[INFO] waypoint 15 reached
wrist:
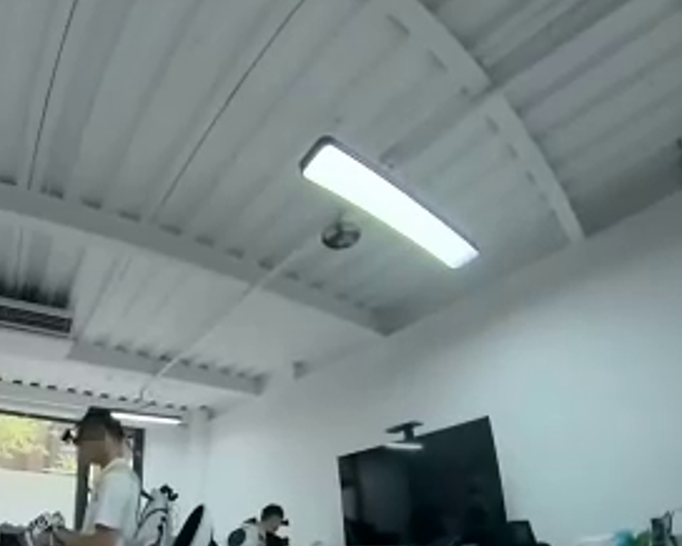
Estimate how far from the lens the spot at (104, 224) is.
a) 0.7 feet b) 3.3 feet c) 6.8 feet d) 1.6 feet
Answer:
c
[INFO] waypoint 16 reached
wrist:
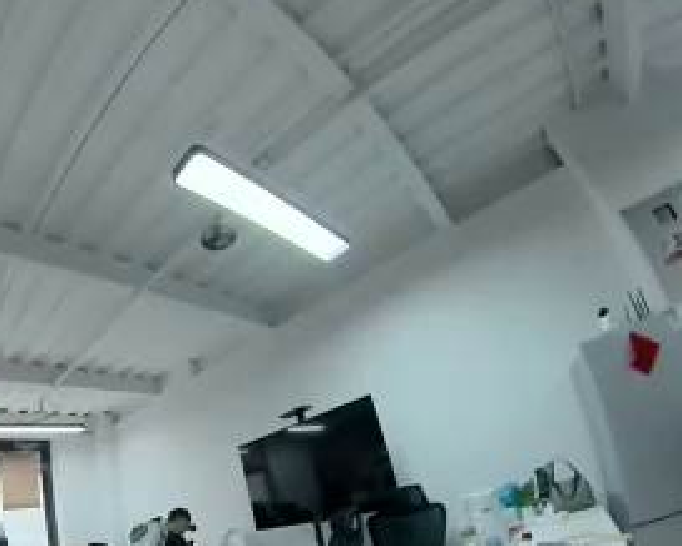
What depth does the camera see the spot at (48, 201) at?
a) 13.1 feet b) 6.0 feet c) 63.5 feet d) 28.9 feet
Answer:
b
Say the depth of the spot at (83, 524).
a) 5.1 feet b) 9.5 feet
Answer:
b
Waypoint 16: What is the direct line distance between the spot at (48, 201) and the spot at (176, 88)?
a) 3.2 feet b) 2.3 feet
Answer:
a
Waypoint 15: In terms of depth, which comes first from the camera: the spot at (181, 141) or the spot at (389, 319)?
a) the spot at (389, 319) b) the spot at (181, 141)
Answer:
b
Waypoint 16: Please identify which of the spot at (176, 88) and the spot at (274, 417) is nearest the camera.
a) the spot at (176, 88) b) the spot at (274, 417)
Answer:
a
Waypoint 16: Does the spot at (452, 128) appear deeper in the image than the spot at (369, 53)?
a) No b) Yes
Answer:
b
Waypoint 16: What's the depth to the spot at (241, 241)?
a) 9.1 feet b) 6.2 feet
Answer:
a
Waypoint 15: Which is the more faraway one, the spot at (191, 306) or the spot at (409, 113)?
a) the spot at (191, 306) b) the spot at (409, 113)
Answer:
a
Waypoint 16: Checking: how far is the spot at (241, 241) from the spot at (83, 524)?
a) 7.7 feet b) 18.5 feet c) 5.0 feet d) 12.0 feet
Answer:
d
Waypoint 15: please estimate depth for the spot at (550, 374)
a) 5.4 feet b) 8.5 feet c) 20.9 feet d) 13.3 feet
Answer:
b
